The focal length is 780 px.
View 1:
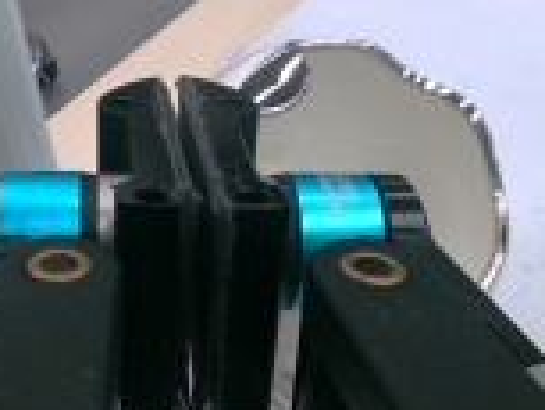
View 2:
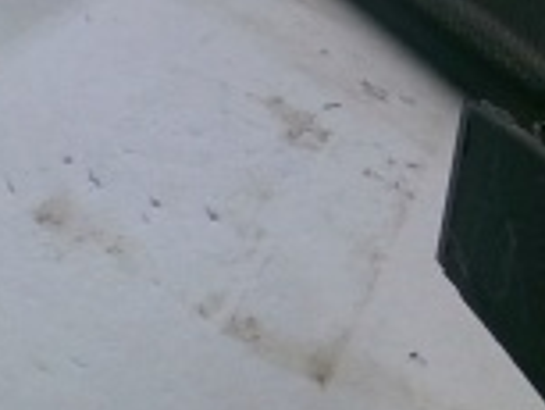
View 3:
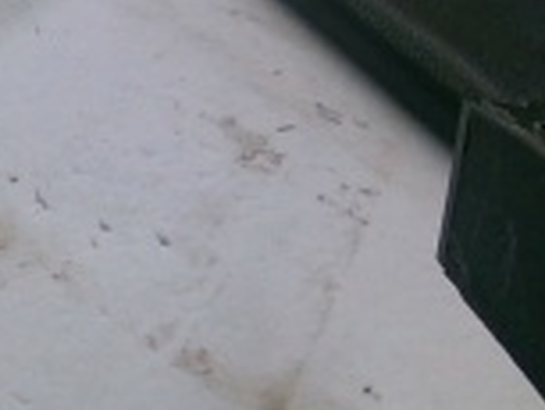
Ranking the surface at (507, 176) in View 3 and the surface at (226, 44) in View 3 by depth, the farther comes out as the surface at (226, 44) in View 3.
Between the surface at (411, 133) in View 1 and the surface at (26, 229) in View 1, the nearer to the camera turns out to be the surface at (26, 229) in View 1.
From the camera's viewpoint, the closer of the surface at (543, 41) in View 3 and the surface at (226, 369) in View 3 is the surface at (226, 369) in View 3.
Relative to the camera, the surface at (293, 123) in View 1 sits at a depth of 0.32 m.
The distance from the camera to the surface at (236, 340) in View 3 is 0.17 m.
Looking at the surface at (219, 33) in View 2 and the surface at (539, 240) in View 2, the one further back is the surface at (219, 33) in View 2.
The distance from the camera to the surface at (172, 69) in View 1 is 0.51 m.
